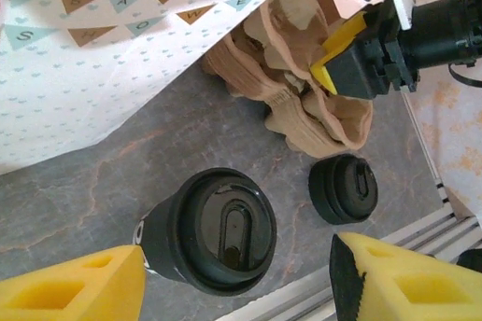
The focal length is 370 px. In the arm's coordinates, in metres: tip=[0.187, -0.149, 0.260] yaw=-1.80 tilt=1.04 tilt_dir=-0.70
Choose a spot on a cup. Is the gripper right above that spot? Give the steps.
Cup: pixel (208, 237)
Spot straight below the gripper: (40, 273)
Error right in the picture ≈ 0.076 m
Error up in the picture ≈ 0.021 m
Picture right, in the arm's axes = (cos(yaw), sin(yaw)) = (cos(-1.80), sin(-1.80)) = (-0.227, -0.974)
Picture up, in the arm's axes = (-sin(yaw), cos(yaw)) = (0.974, -0.227)
Move = error right · picture right + error up · picture up = 0.076 · (-0.227, -0.974) + 0.021 · (0.974, -0.227) = (0.003, -0.079) m
New position = tip + move = (0.187, -0.149) + (0.003, -0.079) = (0.190, -0.228) m
Distance to move = √(0.003² + (-0.079)²) = 0.079 m
Lined up (within 0.02 m)? 0.079 ≥ 0.02, so no
